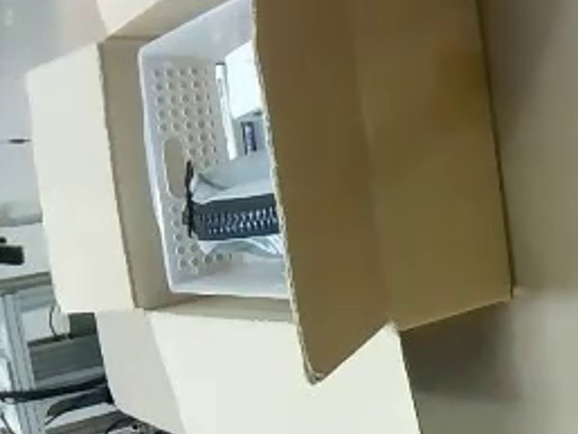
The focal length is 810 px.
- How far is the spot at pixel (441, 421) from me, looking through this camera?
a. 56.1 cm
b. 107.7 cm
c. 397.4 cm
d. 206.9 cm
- a
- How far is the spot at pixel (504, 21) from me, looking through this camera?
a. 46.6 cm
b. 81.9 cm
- a
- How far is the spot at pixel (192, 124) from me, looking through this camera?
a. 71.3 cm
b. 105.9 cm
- a
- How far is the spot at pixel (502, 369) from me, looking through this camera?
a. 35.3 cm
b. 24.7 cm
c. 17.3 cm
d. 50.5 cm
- d
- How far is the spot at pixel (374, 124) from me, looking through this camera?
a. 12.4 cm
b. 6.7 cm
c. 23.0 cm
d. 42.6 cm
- d
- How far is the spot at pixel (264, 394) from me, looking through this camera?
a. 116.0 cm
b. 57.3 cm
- b
